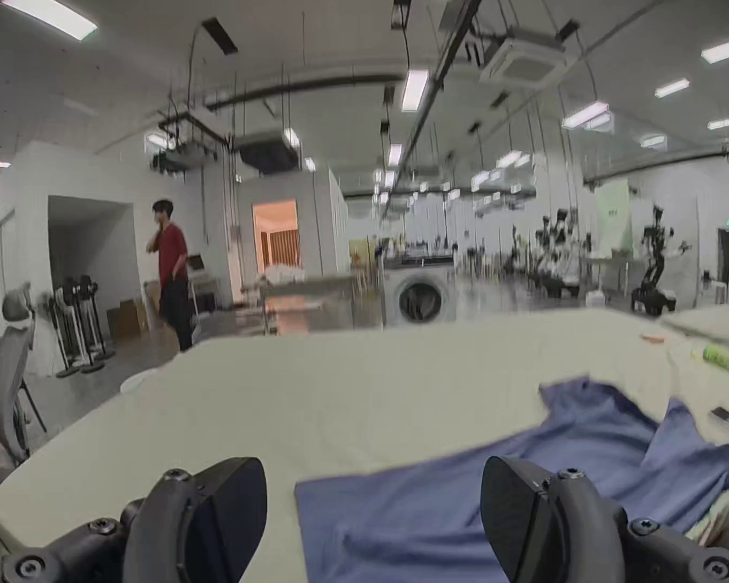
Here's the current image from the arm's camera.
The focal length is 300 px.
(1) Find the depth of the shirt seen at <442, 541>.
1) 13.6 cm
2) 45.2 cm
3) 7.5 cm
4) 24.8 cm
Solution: 4)
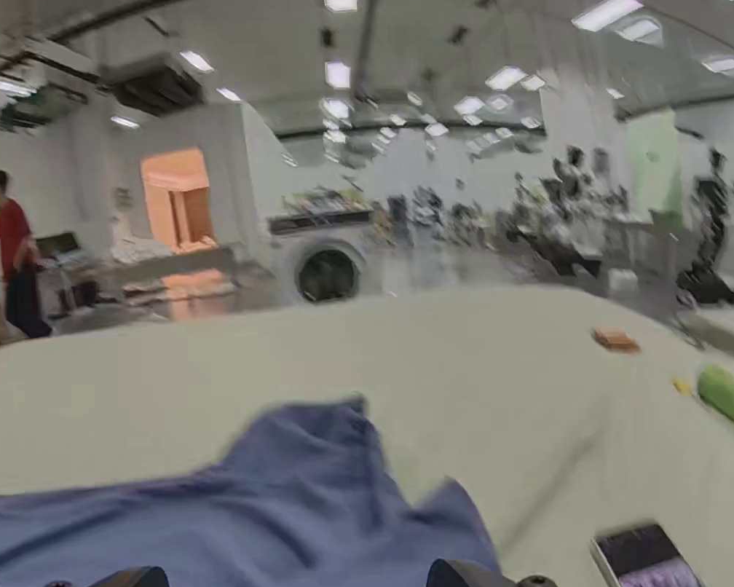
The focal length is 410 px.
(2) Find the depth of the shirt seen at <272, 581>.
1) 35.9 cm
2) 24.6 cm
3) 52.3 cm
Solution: 2)
